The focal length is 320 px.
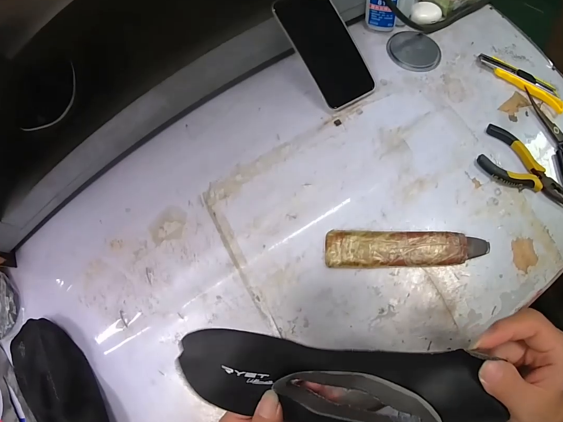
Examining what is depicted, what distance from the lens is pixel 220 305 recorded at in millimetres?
367

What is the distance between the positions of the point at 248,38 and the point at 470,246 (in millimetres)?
368

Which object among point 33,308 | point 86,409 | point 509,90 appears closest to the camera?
point 86,409

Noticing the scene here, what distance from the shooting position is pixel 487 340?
15.9 cm

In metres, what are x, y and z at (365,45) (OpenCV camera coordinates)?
(0.128, -0.248, 0.429)

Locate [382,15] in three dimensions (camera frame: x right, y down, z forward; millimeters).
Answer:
(152, -286, 396)

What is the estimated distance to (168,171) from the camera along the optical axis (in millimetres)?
431

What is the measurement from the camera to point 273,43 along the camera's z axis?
0.397 metres

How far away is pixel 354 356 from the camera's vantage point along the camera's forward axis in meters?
0.217

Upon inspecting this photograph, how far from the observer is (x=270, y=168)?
40.5 centimetres

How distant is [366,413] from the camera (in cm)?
22.7

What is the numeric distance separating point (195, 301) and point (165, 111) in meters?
0.256

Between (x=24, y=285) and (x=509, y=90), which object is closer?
(x=509, y=90)

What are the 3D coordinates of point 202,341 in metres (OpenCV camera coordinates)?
(-0.056, 0.094, 0.214)

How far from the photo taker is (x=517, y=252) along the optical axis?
308 mm

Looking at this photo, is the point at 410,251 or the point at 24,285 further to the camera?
the point at 24,285

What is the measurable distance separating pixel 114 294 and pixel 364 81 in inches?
17.56

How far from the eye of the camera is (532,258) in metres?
0.301

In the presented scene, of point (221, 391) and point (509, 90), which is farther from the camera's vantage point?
point (509, 90)

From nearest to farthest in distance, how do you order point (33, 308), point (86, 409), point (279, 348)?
1. point (279, 348)
2. point (86, 409)
3. point (33, 308)

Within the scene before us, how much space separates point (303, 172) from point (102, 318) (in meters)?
0.348

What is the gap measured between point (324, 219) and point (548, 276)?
300mm

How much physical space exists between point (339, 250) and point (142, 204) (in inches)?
10.85
